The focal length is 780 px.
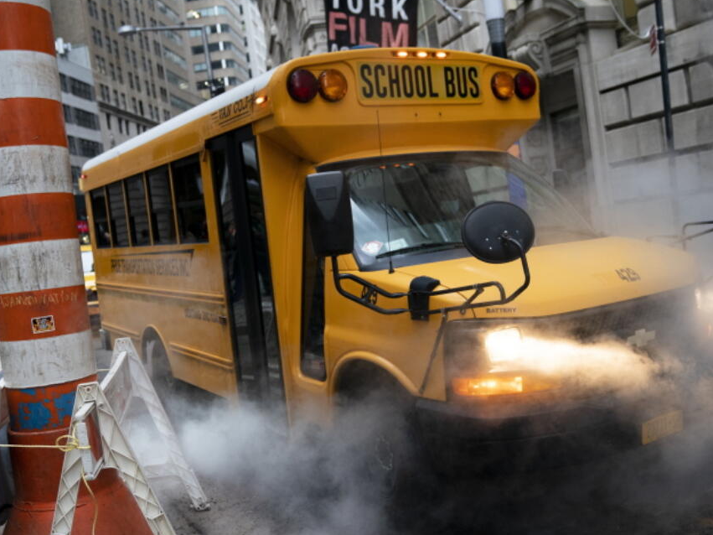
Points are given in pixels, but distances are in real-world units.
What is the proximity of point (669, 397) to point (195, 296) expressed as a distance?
3.81 meters

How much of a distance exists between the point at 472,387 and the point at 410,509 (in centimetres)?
123

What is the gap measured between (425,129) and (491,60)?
770 millimetres

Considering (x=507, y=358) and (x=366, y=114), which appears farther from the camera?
(x=366, y=114)

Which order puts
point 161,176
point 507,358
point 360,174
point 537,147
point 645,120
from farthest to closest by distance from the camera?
point 537,147
point 645,120
point 161,176
point 360,174
point 507,358

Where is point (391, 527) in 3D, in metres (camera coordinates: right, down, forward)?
(0.19, 1.44, 4.28)

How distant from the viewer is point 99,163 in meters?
8.42

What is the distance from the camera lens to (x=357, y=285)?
13.8ft

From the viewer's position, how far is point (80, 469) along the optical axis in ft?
11.1

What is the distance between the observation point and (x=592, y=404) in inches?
141

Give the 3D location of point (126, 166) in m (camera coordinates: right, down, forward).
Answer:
(-2.22, -0.97, 7.56)

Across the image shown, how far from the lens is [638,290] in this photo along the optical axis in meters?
3.90

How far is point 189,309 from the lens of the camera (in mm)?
6563

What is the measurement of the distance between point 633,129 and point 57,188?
34.9 ft

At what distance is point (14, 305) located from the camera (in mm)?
3651

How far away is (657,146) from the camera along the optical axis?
12.1 metres

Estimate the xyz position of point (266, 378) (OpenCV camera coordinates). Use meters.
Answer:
(-0.62, 0.77, 5.40)

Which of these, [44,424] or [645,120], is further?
[645,120]

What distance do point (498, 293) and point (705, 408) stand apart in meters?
1.36

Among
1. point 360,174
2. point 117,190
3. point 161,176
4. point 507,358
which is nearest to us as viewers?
point 507,358

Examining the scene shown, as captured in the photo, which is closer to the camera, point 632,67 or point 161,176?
point 161,176

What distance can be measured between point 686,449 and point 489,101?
2.49 m

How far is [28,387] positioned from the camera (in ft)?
12.1
